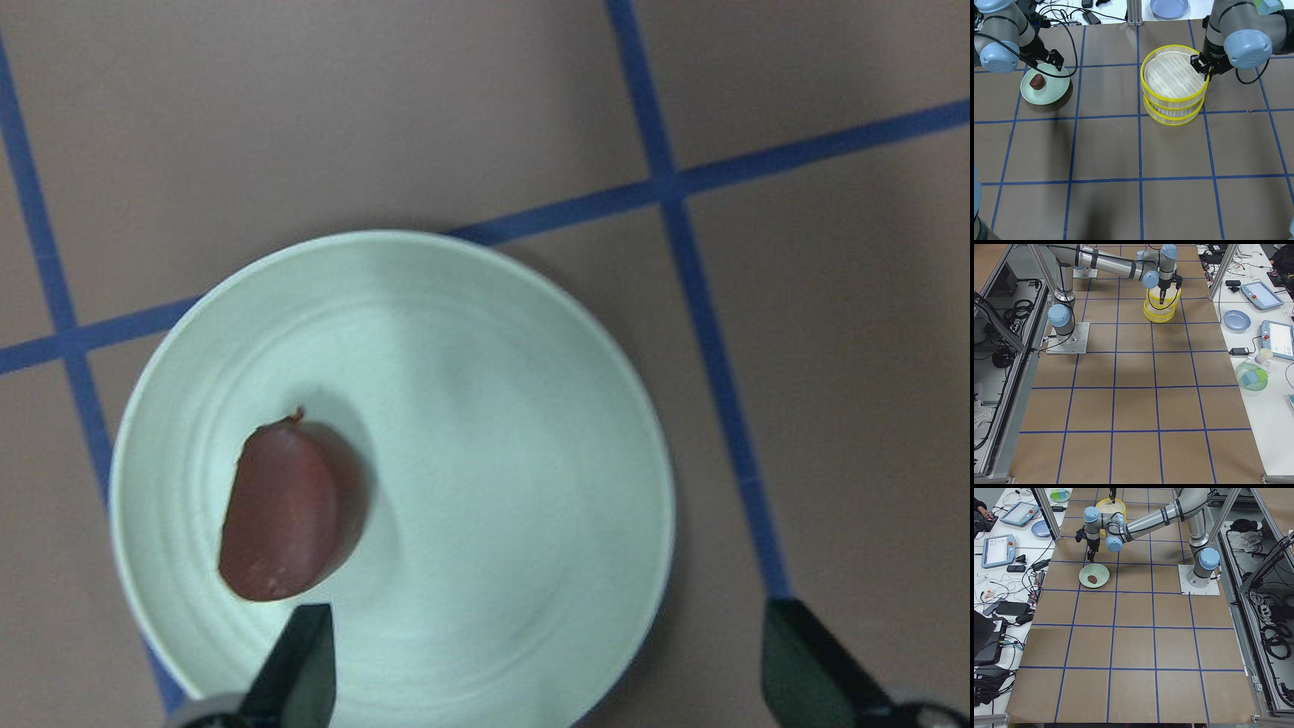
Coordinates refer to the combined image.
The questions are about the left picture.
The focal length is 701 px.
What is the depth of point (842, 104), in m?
0.265
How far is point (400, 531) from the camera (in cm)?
27.1
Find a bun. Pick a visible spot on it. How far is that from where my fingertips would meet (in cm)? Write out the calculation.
Where the fingertips would meet: pixel (543, 618), depth ≈ 16.0 cm
Bun: pixel (280, 512), depth ≈ 23.2 cm
Forward = object depth - fingertip depth = 23.2 - 16.0 = 7.2 cm
Right of the fingertips ≈ -8.2 cm
Down from the fingertips ≈ -0.9 cm
Distance = sqrt(forward^2 + right^2 + down^2) = sqrt(7.2^2 + (-8.2)^2 + (-0.9)^2) = 10.9 cm
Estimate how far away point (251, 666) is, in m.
0.266
